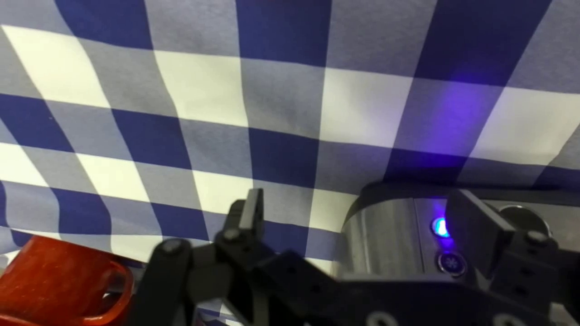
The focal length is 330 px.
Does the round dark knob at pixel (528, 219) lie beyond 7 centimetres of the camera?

yes

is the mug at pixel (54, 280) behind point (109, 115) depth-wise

yes

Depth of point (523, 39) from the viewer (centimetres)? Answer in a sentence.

The range from the camera to point (523, 39) is 15 centimetres.

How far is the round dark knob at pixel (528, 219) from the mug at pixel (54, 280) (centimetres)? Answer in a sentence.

The Euclidean distance from the round dark knob at pixel (528, 219) to the mug at pixel (54, 280) measures 36 centimetres.

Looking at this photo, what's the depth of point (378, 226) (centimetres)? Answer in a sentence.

The distance between the lens and point (378, 226) is 19 centimetres.

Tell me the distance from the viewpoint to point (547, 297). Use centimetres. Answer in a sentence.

The z-distance from the camera to point (547, 297) is 8 centimetres.

